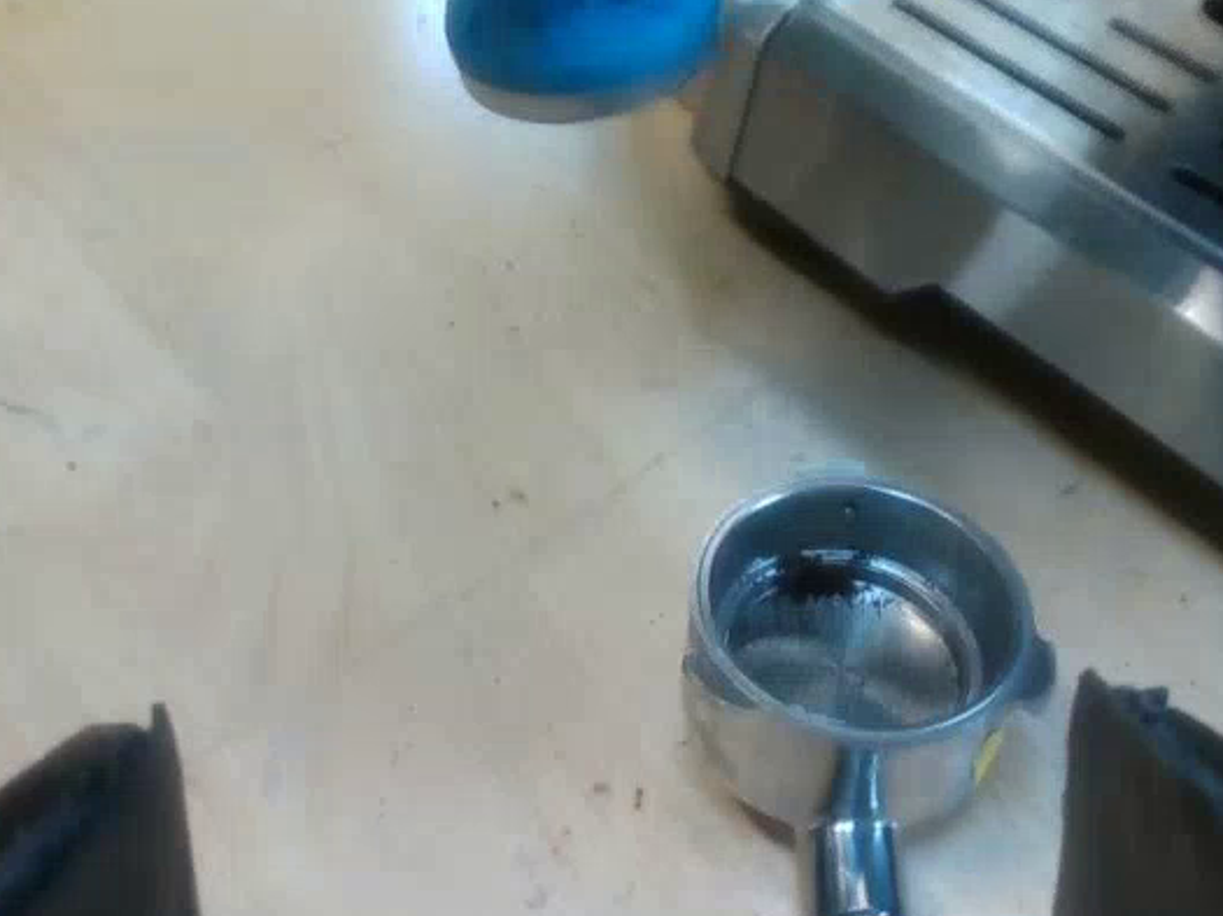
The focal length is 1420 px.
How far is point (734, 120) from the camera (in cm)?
34.4
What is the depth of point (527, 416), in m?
0.328
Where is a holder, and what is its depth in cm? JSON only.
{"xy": [860, 653], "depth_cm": 27.7}
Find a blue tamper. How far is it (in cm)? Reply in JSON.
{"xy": [581, 19], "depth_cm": 24.1}
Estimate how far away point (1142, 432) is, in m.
0.286
